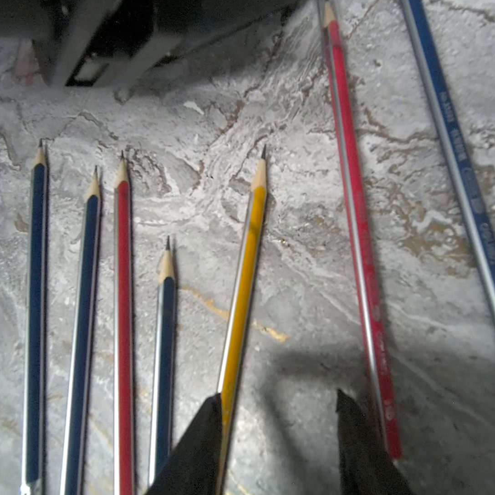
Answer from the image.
Lateral shift needed to align the end effector with the red pencil at (357, 221)? (Unit: mm) Tell me briefly. Answer: Best guess: 27 mm right.
How far away is the yellow pencil at (243, 277) from the hand's fingertips? (Unit: mm) Tell me briefly. Answer: The fingertips are 49 mm from the yellow pencil at (243, 277).
In this picture, how far from the camera is the red pencil at (357, 221)? (Unit: mm) Tell me briefly. Answer: It's roughly 112 mm from the lens.
